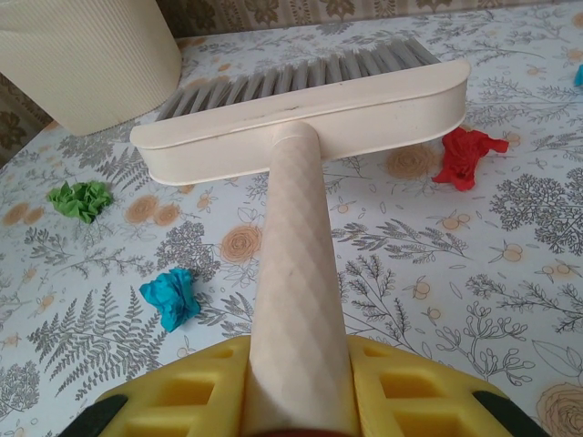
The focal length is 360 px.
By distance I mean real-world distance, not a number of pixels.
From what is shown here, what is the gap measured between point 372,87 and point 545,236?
0.188 metres

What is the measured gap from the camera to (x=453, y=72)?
0.489 feet

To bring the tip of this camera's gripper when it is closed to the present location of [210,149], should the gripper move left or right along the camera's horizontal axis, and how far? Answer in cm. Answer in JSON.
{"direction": "left", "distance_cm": 3.8}

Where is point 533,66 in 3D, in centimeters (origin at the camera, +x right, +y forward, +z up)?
(24.2, 35.6, 15.3)

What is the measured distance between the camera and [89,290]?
0.349 metres

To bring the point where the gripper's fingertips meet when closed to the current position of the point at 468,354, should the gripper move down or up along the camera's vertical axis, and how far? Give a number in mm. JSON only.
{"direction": "down", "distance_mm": 50}

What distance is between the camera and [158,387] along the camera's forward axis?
0.072 meters

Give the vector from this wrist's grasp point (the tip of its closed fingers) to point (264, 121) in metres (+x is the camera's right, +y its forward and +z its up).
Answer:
(-0.014, 0.058, 0.077)

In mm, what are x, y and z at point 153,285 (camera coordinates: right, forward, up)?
(-121, 305, -58)

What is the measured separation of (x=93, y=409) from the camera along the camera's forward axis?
2.55 inches

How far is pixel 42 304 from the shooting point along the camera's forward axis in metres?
0.356

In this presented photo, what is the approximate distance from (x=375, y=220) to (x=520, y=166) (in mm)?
127

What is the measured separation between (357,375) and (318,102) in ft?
0.373

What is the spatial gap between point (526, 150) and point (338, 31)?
0.335 m

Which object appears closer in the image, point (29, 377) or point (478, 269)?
point (478, 269)

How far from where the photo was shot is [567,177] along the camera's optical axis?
0.894ft

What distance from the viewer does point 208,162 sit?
0.162m

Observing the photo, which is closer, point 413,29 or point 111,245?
point 111,245

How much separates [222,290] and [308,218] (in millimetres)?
217

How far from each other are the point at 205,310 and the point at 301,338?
237 mm

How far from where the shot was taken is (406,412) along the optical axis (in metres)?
0.061

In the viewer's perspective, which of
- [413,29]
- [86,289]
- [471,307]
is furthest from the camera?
[413,29]

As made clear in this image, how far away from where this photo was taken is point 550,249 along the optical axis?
0.799 ft

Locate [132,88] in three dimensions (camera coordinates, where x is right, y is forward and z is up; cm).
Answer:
(-22.9, 50.0, 18.3)

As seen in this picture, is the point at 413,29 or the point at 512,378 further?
the point at 413,29

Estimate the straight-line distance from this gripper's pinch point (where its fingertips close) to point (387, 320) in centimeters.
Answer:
17.1

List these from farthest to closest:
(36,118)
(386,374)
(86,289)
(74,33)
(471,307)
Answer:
(36,118) → (74,33) → (86,289) → (471,307) → (386,374)
